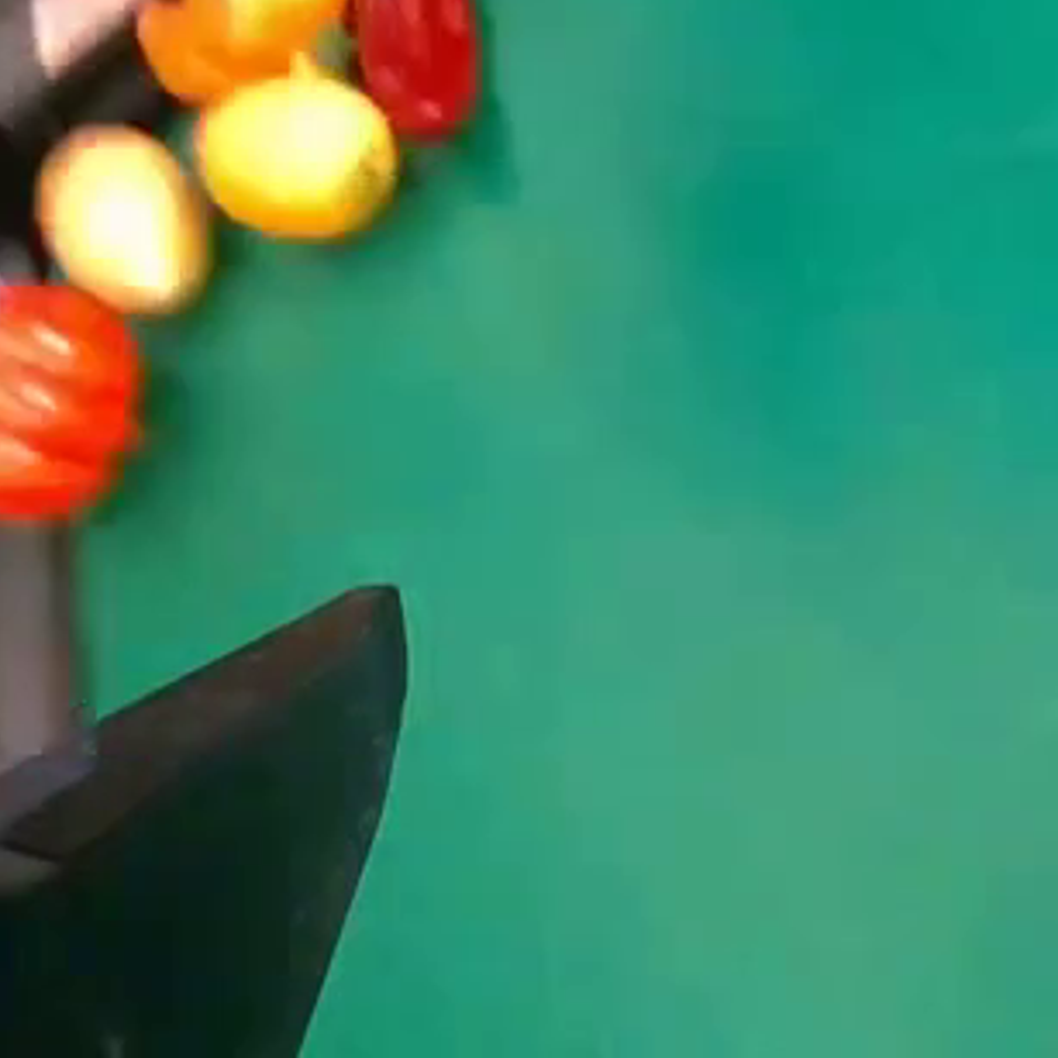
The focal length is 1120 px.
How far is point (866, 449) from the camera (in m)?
0.309
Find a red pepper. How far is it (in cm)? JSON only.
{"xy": [411, 5], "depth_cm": 41.9}
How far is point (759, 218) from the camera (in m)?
0.356
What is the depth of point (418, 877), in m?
0.315
